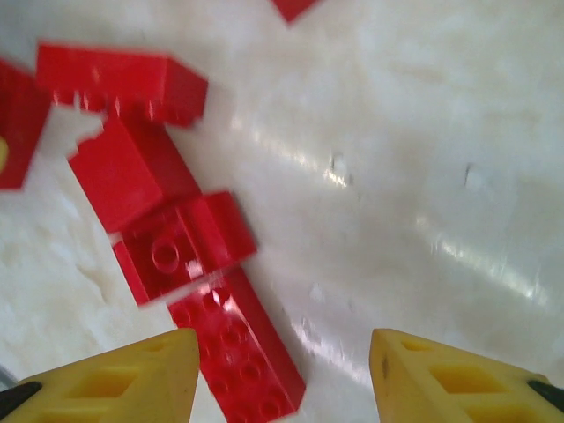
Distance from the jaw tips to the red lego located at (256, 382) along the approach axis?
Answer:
Something like 2.7 cm.
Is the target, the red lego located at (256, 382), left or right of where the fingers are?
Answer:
The red lego located at (256, 382)? left.
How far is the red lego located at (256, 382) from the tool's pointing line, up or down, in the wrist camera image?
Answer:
Moving 4.9 cm down aligns it.
